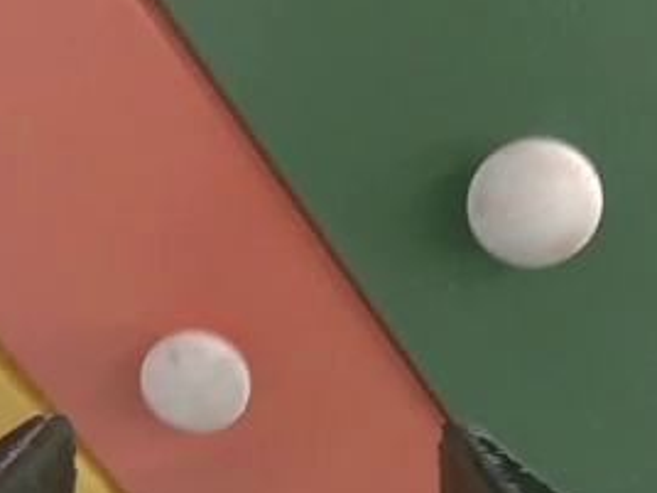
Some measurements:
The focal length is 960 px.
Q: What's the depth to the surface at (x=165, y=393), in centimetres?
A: 18.7 cm
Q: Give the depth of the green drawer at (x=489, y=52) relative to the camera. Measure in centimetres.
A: 15.7 cm
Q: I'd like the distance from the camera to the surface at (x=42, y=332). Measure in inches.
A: 7.7 in
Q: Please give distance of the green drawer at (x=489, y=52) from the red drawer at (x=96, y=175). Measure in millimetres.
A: 74 mm
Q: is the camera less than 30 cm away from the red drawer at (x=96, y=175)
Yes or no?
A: yes
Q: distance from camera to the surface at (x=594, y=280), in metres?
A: 0.170 m
